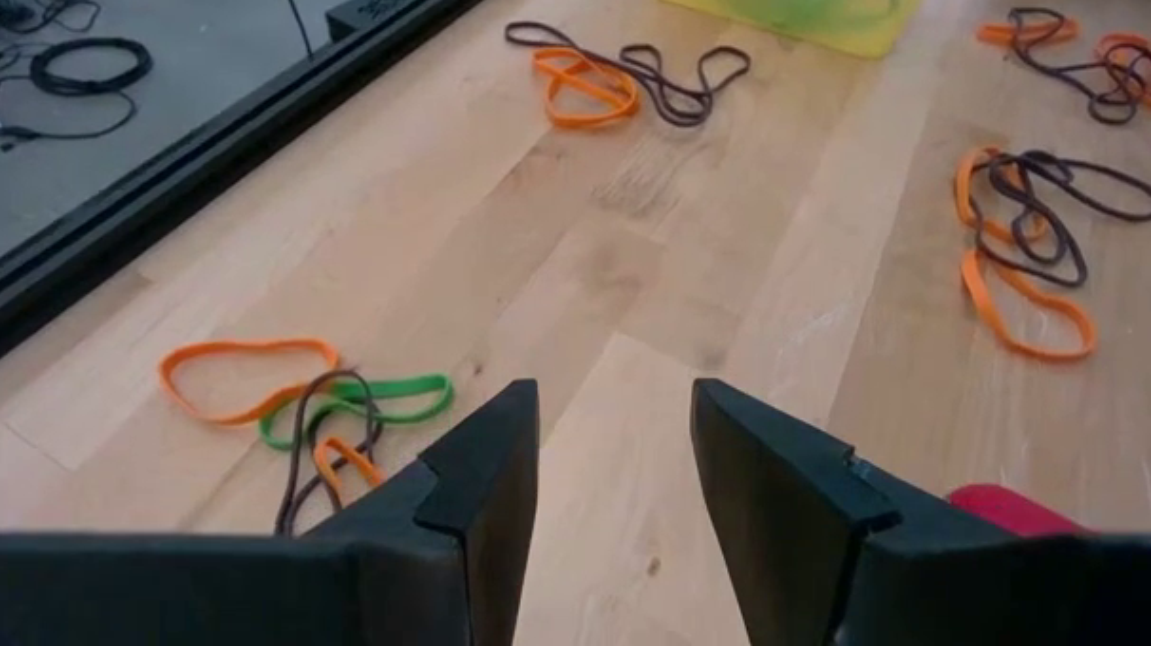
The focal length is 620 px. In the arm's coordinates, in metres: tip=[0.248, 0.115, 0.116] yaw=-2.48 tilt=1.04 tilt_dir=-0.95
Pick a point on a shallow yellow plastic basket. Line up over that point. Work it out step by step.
Shallow yellow plastic basket: at (830, 2)
Going straight down, the gripper lands at: (569, 605)
Error right in the image ≈ 0.171 m
Error up in the image ≈ 0.353 m
Image right, in the arm's axes = (cos(yaw), sin(yaw)) = (cos(-2.48), sin(-2.48)) = (-0.789, -0.614)
Image up, in the arm's axes = (-sin(yaw), cos(yaw)) = (0.614, -0.789)
Move = error right × image right + error up × image up = 0.171 × (-0.789, -0.614) + 0.353 × (0.614, -0.789) = (0.082, -0.384) m
New position = tip + move = (0.248, 0.115) + (0.082, -0.384) = (0.330, -0.269) m
Length of the move = √(0.082² + (-0.384)²) = 0.393 m
Lined up already (within 0.02 m)? 0.393 ≥ 0.02, so no
